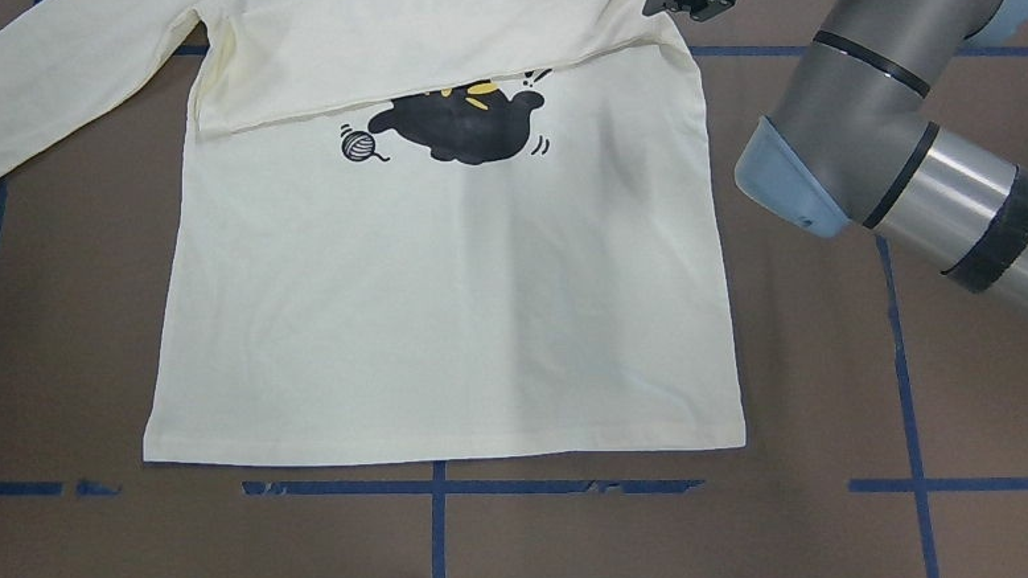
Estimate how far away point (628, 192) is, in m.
0.85
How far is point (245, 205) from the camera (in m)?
0.84
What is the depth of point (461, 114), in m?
0.88
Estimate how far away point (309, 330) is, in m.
0.80
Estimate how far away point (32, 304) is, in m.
0.81
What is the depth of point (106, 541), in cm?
74.0
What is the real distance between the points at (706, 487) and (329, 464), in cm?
31.1
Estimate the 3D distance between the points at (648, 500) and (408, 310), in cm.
25.4
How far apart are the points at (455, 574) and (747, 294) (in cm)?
34.4
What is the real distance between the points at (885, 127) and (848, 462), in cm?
35.7
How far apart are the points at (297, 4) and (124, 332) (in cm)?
34.6
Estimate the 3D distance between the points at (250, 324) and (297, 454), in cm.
11.8
